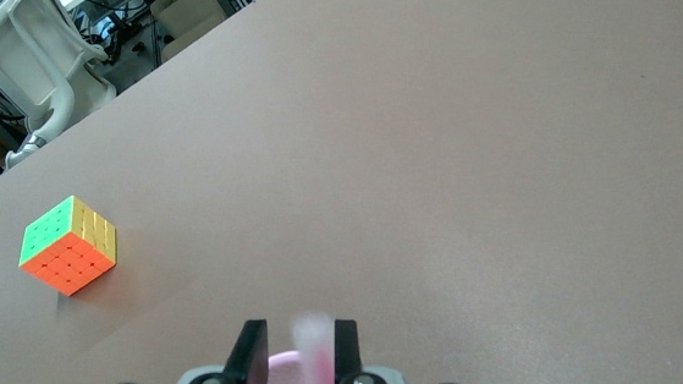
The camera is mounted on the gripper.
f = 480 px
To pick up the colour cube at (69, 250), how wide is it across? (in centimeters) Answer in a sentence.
For the colour cube at (69, 250), the width is 8.5 centimeters.
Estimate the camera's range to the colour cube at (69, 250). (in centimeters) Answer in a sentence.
The range from the camera to the colour cube at (69, 250) is 43.9 centimeters.
